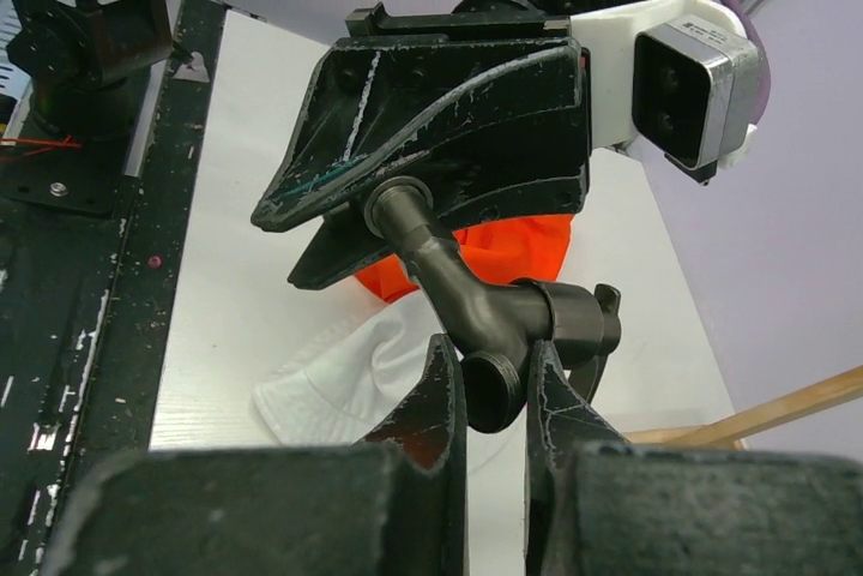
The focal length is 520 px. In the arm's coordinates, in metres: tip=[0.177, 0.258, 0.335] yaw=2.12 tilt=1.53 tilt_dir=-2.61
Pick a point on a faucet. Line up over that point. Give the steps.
Faucet: at (480, 300)
Going straight down, the gripper lands at: (271, 542)
Gap right in the image: about -0.008 m (as if seen from straight overhead; perspective puts the point's pixel right of the landing spot)
Gap up in the image: about 0.012 m
Image right, in the arm's axes = (cos(yaw), sin(yaw)) = (cos(2.12), sin(2.12)) = (-0.522, 0.853)
Image up, in the arm's axes = (-sin(yaw), cos(yaw)) = (-0.853, -0.522)
Move = gap right * image right + gap up * image up = -0.008 * (-0.522, 0.853) + 0.012 * (-0.853, -0.522) = (-0.006, -0.013) m
Goal = tip + move = (0.177, 0.258) + (-0.006, -0.013) = (0.171, 0.245) m
Distance to move = sqrt((-0.006)^2 + (-0.013)^2) = 0.014 m
Lined up before moving (within 0.02 m)? 0.014 < 0.02, so yes
